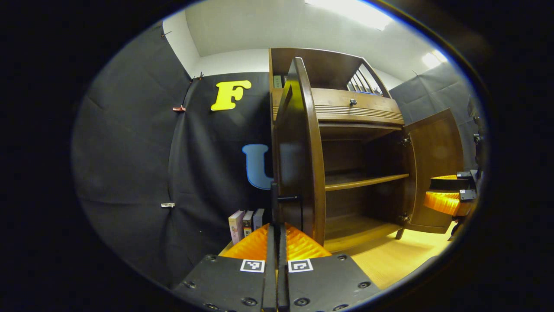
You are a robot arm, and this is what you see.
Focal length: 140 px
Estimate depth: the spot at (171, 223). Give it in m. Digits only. 0.613
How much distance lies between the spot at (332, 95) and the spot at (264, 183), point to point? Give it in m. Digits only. 0.666
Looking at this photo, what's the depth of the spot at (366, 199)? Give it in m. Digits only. 0.739
